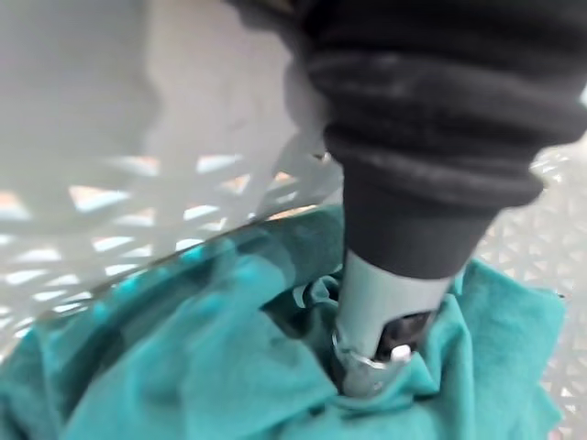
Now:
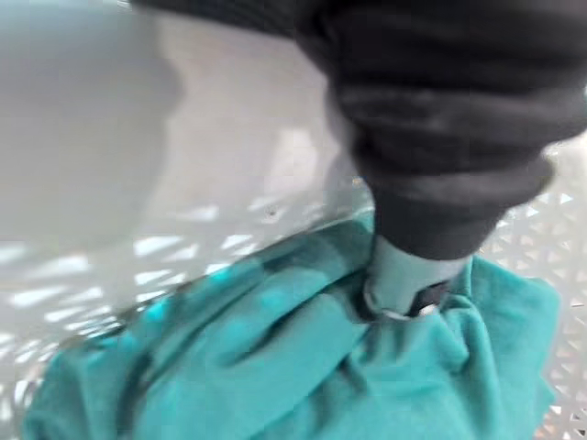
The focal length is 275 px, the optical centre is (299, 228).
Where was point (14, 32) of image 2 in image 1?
out of view
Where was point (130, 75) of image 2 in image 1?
out of view
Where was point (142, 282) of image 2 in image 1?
on the gripper
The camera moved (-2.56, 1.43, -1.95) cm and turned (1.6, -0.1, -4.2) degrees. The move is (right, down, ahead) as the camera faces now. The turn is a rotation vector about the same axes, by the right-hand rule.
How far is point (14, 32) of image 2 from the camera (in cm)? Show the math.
Match in image 1: out of view, so can't triangulate
Depth ≈ 3.1 cm
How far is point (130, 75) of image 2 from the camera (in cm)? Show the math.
Match in image 1: out of view, so can't triangulate
Depth ≈ 4.0 cm
